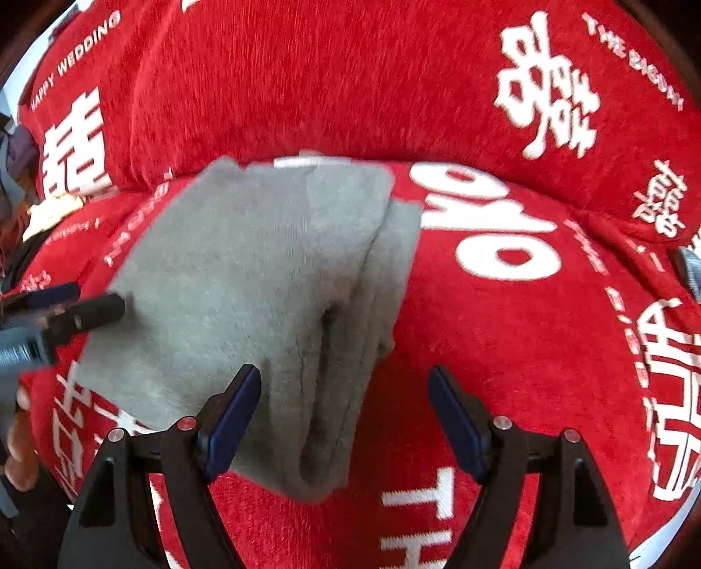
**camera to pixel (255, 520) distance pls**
0.11 m

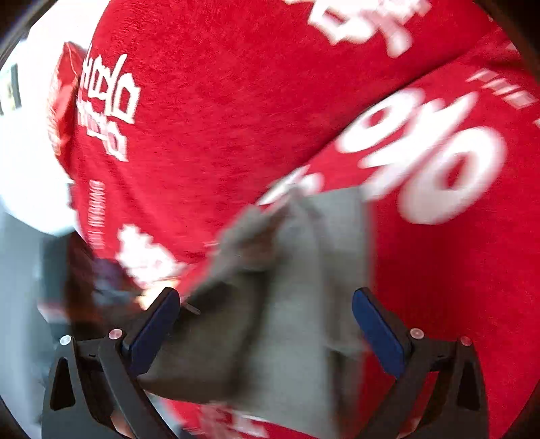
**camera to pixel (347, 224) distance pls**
0.18 m

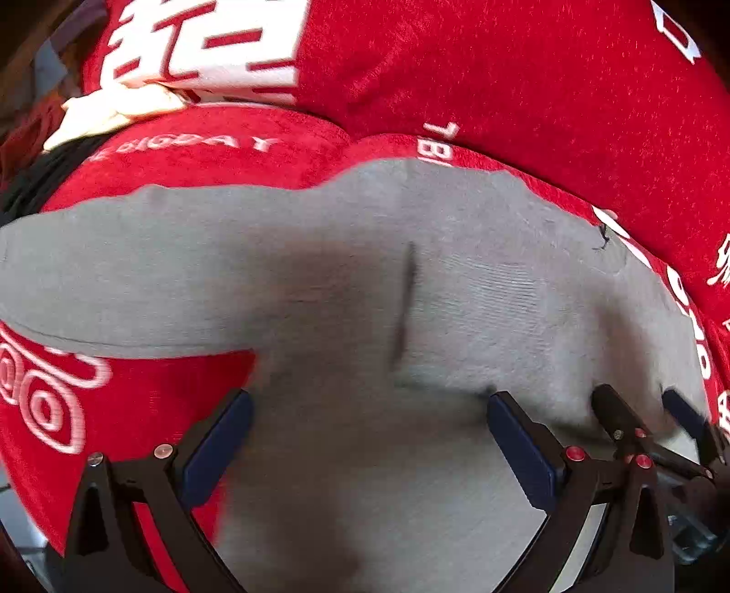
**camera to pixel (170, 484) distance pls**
0.05 m

